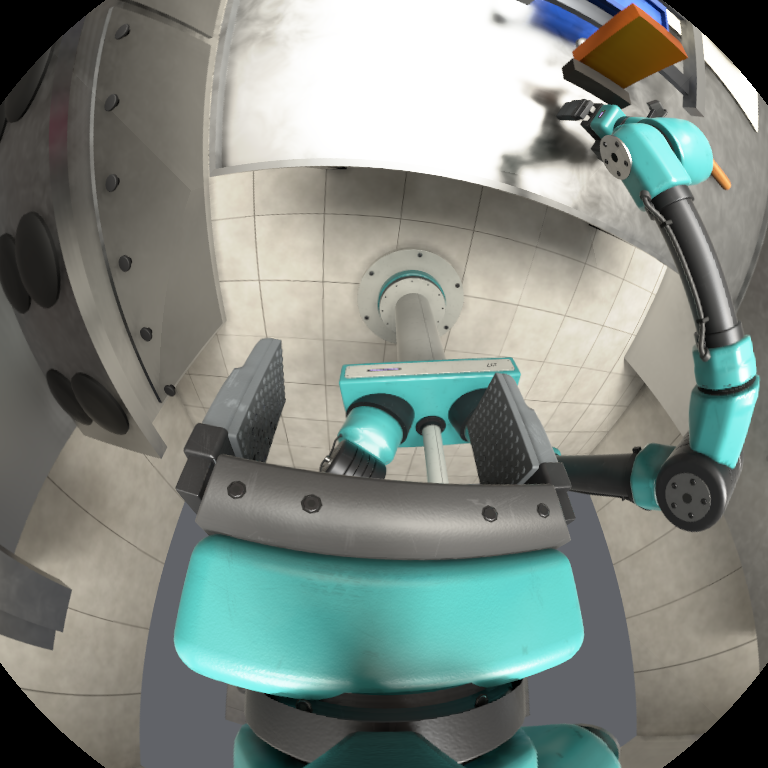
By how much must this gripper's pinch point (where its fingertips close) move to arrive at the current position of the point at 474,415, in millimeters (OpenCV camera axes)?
(45, 14, 9)

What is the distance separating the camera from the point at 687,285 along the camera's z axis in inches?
5.95

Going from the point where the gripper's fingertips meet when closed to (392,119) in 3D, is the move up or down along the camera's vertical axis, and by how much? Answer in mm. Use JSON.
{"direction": "up", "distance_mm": 382}

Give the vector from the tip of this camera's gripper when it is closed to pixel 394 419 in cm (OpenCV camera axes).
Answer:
(2.5, 8.7, 58.0)

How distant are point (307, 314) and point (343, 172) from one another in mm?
764

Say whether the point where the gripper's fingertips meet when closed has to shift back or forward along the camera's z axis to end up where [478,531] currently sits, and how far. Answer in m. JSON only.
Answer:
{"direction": "back", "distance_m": 0.072}

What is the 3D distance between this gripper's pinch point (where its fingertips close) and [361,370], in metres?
0.61

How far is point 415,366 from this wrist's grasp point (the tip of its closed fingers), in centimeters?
61.1

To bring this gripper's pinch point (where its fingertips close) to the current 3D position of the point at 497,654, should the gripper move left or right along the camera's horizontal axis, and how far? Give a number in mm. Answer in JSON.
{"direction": "right", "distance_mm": 22}

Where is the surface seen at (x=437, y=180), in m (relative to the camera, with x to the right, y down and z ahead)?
(0.236, -0.896, 1.023)

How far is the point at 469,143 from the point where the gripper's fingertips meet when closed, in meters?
0.42

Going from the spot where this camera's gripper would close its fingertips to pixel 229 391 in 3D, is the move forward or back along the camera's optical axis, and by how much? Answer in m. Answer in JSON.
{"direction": "back", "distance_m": 0.046}

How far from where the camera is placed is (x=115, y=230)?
0.52m

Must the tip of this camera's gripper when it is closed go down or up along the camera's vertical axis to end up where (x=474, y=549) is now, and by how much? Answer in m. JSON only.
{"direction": "down", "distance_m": 0.036}

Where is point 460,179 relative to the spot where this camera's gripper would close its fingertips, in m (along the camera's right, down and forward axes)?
(0.110, -0.299, 0.201)

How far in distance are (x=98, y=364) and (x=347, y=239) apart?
3.727 feet

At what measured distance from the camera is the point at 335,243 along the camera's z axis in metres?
1.23

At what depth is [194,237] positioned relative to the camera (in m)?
0.97

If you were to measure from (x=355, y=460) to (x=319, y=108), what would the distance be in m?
0.66

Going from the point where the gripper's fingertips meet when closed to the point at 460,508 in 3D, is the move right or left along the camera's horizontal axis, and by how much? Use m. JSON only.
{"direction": "right", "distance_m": 0.018}
